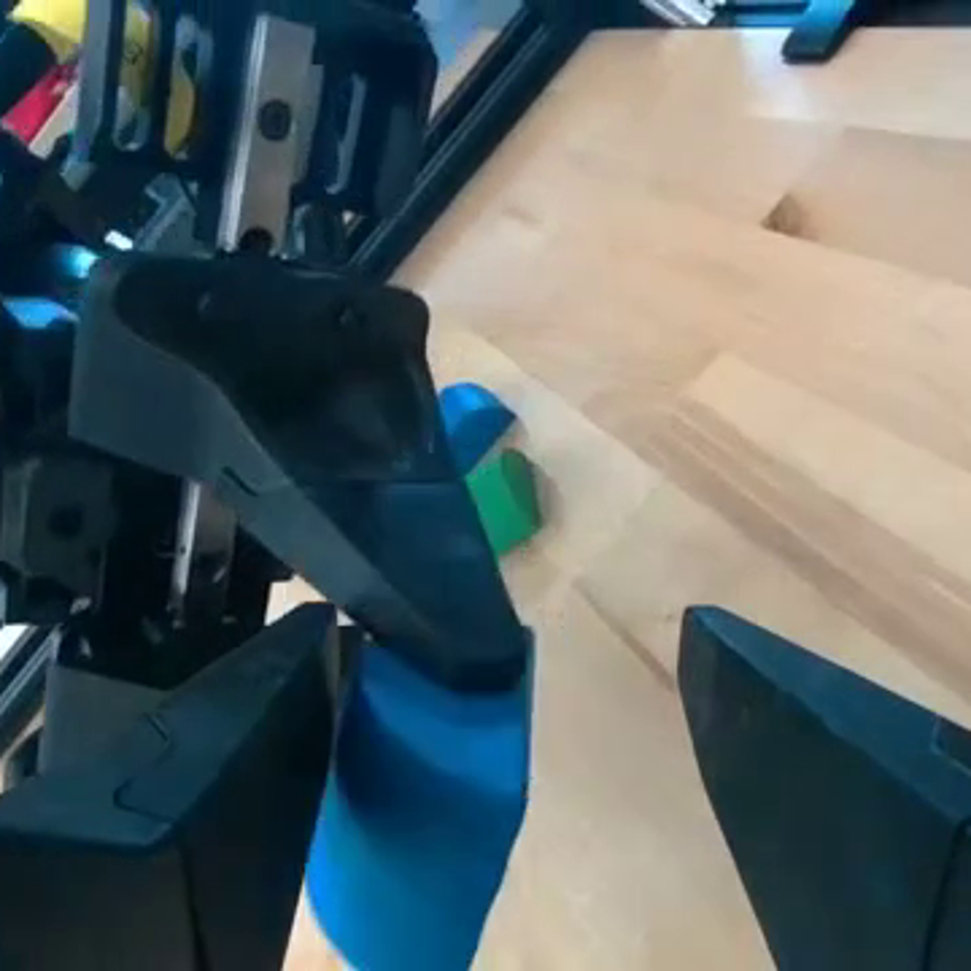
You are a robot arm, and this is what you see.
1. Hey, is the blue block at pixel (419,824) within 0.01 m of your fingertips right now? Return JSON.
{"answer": false}
